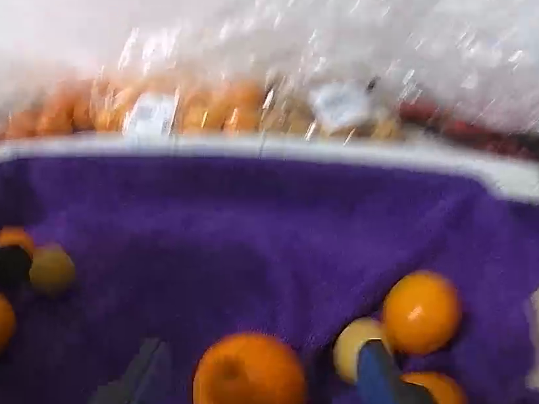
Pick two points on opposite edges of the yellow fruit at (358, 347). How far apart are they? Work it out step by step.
Physical size: about 2.5 cm
Endpoints: (335, 367), (383, 327)
Apparent size = sqrt((383 - 335)^2 + (367 - 327)^2) = 62 px
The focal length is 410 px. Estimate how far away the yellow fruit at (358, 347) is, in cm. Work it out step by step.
Distance from the camera = focal length * physical size / apparent size = 410 * 2.5 / 62 = 16.5 cm
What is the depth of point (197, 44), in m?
0.340
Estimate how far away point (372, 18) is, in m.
0.284
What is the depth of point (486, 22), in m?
0.258
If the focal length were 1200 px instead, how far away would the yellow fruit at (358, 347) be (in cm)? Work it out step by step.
Distance from the camera = focal length * physical size / apparent size = 1200 * 2.5 / 62 = 48.4 cm
